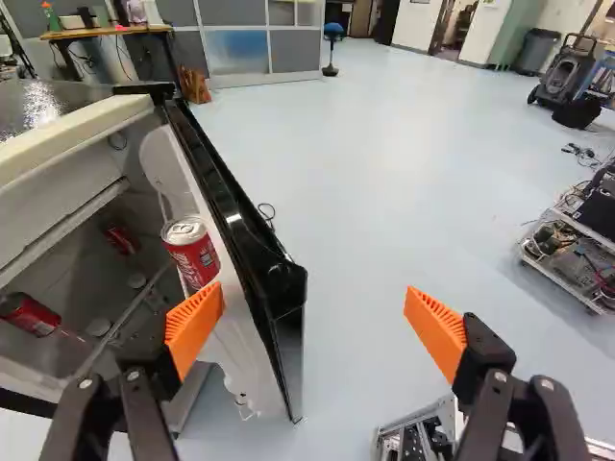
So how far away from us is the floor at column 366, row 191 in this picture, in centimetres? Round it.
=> 162 cm
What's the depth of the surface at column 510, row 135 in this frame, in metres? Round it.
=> 2.50 m
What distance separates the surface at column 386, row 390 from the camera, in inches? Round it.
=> 31 in
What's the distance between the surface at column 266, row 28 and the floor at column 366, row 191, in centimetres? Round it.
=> 294 cm
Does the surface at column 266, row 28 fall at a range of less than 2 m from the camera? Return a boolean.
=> False
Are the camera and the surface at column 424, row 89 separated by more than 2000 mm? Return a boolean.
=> True
